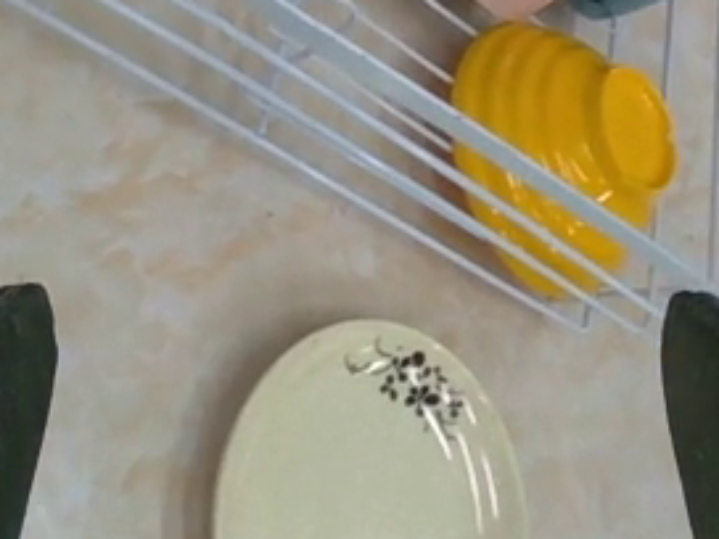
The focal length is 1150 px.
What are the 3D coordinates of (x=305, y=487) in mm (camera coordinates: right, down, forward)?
(-20, 77, 417)

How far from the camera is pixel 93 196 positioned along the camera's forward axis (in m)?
0.383

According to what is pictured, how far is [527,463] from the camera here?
1.657 feet

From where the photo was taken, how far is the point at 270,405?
403mm

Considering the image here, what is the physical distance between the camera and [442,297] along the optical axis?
1.601 feet

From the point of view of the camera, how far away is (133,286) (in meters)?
0.387

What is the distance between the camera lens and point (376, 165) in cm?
45.2

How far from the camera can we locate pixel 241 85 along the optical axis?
43.4 centimetres

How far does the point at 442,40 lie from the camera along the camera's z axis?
0.517 meters

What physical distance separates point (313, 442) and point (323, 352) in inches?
1.31

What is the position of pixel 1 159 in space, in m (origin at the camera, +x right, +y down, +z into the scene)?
(-0.115, -0.036, 0.363)

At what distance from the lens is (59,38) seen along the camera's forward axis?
0.384 meters

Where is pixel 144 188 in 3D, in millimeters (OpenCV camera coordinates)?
(-75, -29, 397)
